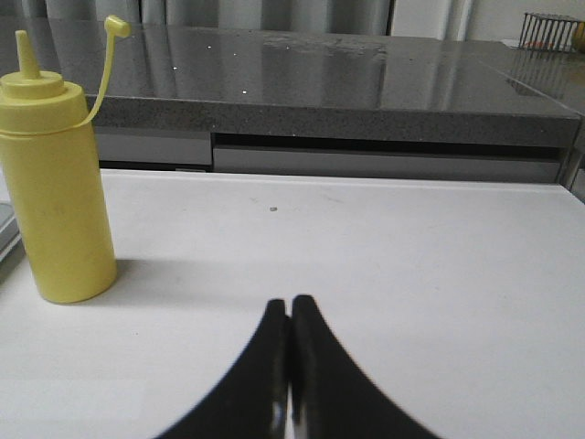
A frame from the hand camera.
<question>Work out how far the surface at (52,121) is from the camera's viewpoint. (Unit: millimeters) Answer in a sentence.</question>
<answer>Seen from the camera, the surface at (52,121) lies at a depth of 290 mm.</answer>
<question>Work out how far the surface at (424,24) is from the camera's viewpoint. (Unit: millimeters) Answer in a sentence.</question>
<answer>Seen from the camera, the surface at (424,24) lies at a depth of 1073 mm.</answer>
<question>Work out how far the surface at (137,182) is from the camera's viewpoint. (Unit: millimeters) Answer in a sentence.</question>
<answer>Seen from the camera, the surface at (137,182) lies at a depth of 558 mm.</answer>
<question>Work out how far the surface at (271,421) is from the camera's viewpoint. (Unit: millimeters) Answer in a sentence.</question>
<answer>Seen from the camera, the surface at (271,421) lies at a depth of 66 mm.</answer>
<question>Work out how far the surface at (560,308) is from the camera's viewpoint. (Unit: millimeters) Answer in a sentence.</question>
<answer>Seen from the camera, the surface at (560,308) lies at a depth of 383 mm.</answer>
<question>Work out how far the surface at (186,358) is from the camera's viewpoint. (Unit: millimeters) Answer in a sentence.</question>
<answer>Seen from the camera, the surface at (186,358) lies at a depth of 317 mm.</answer>
